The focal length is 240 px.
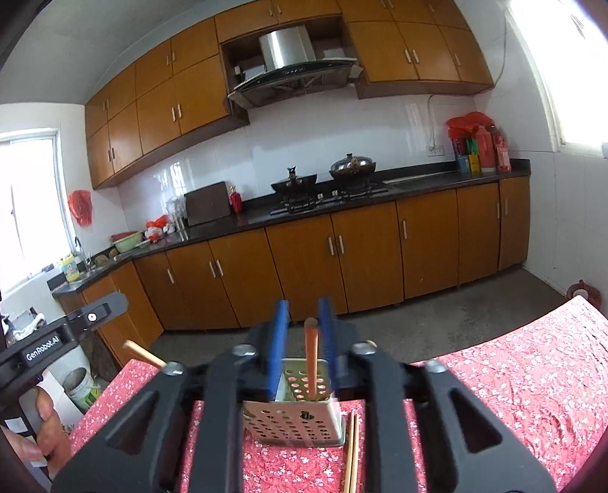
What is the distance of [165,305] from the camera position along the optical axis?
1.58 metres

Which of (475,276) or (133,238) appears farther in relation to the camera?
(133,238)

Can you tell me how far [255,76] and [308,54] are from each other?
1.389 ft

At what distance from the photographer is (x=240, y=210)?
5.947 ft

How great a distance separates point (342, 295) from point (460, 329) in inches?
30.46

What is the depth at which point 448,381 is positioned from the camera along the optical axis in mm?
56

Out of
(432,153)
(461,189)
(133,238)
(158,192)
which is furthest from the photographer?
(158,192)

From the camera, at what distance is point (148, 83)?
1.23 metres

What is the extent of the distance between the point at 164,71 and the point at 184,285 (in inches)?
65.73

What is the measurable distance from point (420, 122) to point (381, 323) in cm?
156.1

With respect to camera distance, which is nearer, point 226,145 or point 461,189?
point 461,189

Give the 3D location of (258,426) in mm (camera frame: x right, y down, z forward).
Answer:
(-59, 235, 237)

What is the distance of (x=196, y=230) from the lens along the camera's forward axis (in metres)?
1.63

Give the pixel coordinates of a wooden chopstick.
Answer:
(312, 356)

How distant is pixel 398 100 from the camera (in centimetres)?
151.4

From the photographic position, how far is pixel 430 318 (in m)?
1.26

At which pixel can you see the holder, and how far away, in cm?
(298, 410), 20.2 cm

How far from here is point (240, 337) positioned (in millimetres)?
1541

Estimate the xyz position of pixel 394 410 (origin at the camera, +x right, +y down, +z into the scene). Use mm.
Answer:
(25, 45, 49)
